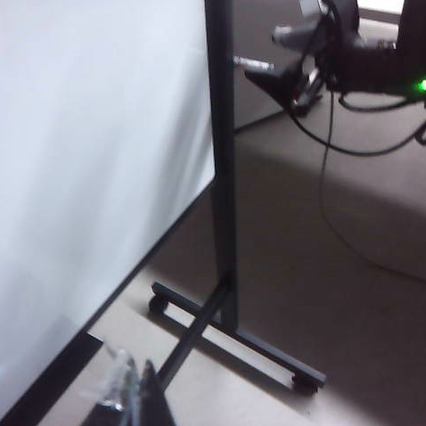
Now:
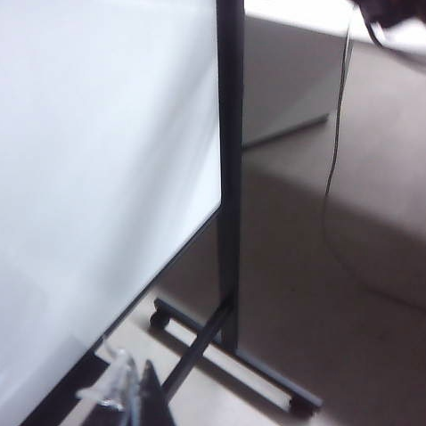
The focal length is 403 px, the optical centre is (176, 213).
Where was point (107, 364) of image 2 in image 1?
[101, 343]
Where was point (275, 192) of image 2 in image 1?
[271, 172]
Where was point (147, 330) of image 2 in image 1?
[145, 314]
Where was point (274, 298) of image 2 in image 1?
[273, 277]
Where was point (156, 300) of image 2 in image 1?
[154, 284]
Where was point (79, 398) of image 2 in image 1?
[74, 377]
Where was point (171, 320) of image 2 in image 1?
[170, 303]
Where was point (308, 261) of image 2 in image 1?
[306, 240]
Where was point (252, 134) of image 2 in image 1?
[245, 118]
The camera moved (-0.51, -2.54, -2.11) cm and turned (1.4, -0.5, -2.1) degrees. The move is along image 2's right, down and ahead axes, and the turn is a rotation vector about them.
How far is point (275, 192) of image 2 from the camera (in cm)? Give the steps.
Same point in image 1: (271, 172)
Lens distortion: small
Corrected for the turn = (271, 172) rotated by (-1.4, 0.5, 2.1) degrees = (276, 185)
Disparity in y = 185 - 192 = -7 px, too small to triangulate
Depth by eye ≈ 167.6 cm
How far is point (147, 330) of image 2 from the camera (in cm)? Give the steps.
Same point in image 1: (145, 314)
Lens distortion: small
Corrected for the turn = (145, 314) rotated by (-1.4, 0.5, 2.1) degrees = (144, 323)
Disparity in y = 323 - 330 = -7 px, too small to triangulate
Depth by eye ≈ 130.0 cm
